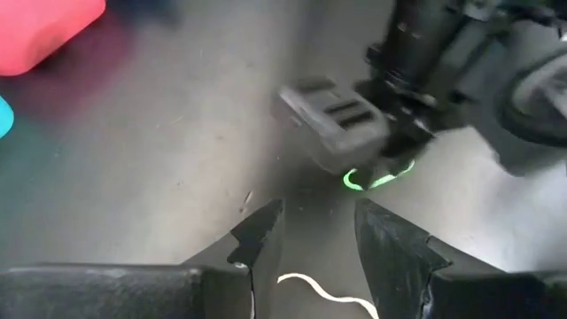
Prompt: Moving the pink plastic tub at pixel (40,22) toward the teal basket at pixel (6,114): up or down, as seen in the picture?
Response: down

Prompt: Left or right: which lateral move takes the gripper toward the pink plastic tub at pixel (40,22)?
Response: left

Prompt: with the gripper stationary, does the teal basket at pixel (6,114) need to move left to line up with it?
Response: no

